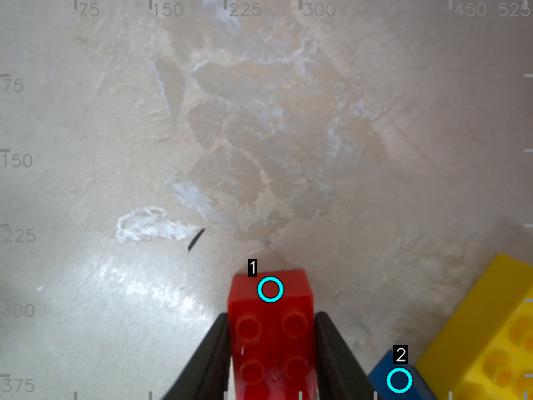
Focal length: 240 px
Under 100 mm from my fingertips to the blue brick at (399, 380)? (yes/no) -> yes
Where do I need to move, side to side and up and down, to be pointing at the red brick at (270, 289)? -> left 2 mm, then up 16 mm
